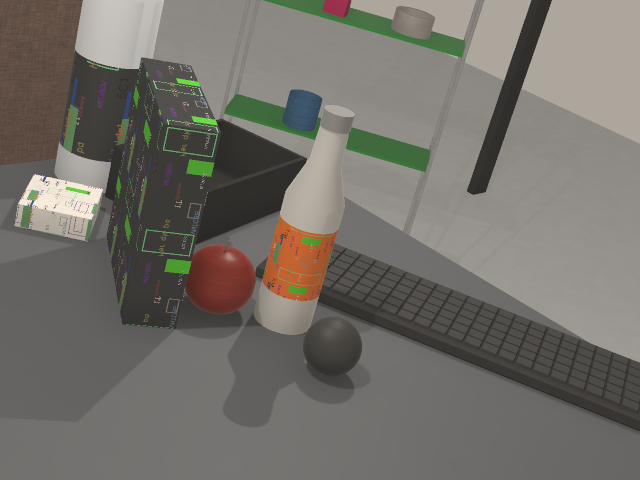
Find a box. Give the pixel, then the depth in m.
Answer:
[160,192], 0.987 m

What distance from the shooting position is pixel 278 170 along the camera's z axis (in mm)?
1331

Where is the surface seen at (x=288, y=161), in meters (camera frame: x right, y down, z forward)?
(-0.039, -0.097, 1.357)

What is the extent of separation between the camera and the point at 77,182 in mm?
1284

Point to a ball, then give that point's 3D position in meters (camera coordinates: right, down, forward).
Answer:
(332,346), at (0.012, 0.099, 1.019)

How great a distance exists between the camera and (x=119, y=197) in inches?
44.90

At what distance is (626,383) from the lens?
1160 millimetres

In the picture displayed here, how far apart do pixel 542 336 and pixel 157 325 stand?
1.415 feet

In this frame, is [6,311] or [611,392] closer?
[6,311]

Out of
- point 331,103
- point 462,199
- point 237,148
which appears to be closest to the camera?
point 237,148

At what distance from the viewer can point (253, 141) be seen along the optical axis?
1.412m

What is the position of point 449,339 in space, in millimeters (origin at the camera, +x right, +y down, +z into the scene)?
(136, 105, 1153)

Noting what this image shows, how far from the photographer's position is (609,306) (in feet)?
12.153

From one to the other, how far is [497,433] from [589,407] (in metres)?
0.134

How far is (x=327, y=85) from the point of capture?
520.2 centimetres

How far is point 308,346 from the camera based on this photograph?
40.58 inches

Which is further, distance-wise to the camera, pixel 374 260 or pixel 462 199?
pixel 462 199

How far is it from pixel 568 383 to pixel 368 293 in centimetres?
23.2

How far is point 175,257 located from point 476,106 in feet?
15.303
